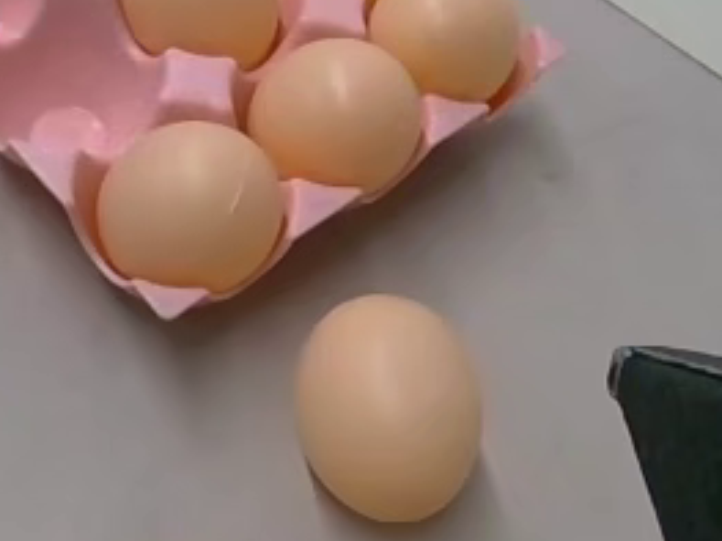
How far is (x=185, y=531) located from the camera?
21.4cm

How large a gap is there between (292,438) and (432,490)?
0.037 meters

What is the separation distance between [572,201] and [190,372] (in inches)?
4.28

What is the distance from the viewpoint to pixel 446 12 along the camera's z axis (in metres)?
0.269

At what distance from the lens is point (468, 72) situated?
268 millimetres

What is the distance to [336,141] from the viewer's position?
0.245 meters

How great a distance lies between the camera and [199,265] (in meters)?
0.221

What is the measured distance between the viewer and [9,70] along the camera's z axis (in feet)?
0.838

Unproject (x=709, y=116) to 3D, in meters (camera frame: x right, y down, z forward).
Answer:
(0.094, -0.042, 0.313)

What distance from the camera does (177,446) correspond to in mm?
227

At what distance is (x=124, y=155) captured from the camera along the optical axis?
235 millimetres

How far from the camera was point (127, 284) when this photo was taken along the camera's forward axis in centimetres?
22.9

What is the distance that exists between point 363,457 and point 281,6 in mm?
125

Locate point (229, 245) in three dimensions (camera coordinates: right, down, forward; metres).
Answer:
(-0.027, -0.005, 0.223)

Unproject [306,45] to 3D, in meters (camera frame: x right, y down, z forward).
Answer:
(-0.014, -0.056, 0.273)
